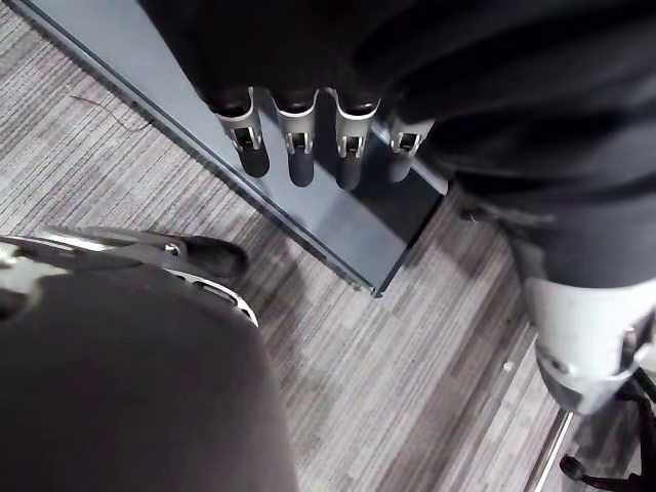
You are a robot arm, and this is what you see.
Prompt: Which is more close to camera, pixel column 176, row 289 or pixel column 139, row 451?
Options: pixel column 139, row 451 | pixel column 176, row 289
Response: pixel column 139, row 451

Prompt: Determine whether pixel column 142, row 311 is positioned farther from the camera than pixel column 313, row 46.
Options: Yes | No
Response: Yes

Prompt: From where the camera is, is pixel column 643, row 416 the more distant one compared to pixel column 559, row 305?
Options: Yes | No
Response: Yes

